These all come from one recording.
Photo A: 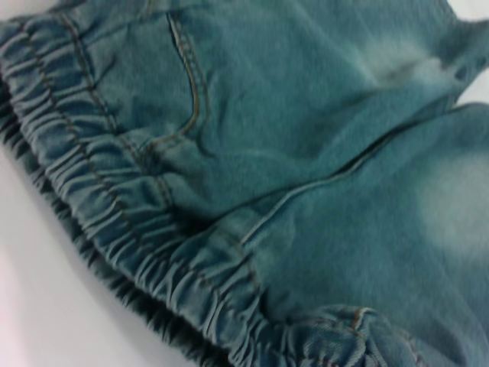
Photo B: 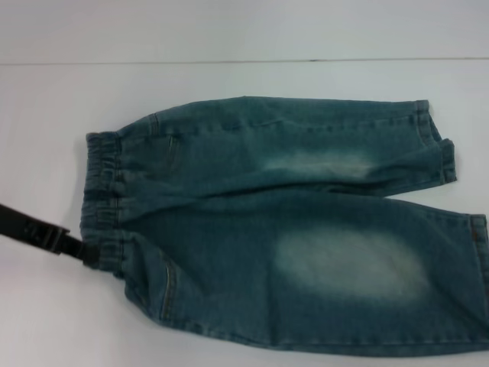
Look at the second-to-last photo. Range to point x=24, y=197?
21.3 centimetres
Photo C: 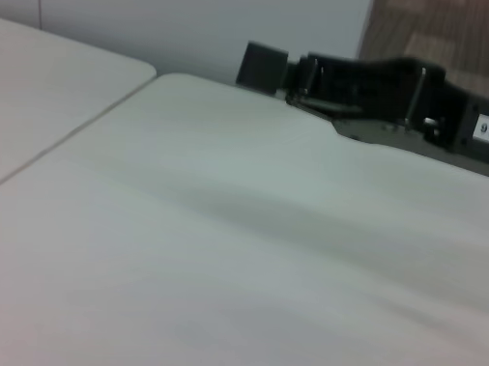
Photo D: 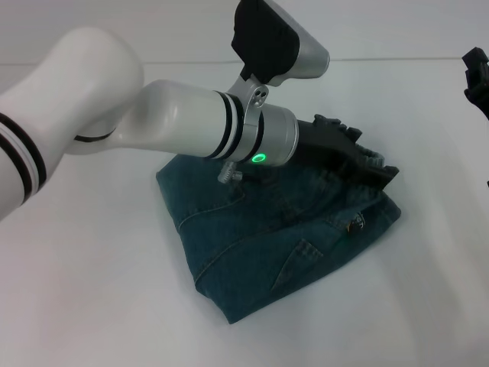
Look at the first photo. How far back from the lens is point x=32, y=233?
20.9 centimetres
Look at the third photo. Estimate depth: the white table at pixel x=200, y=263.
40.3 centimetres
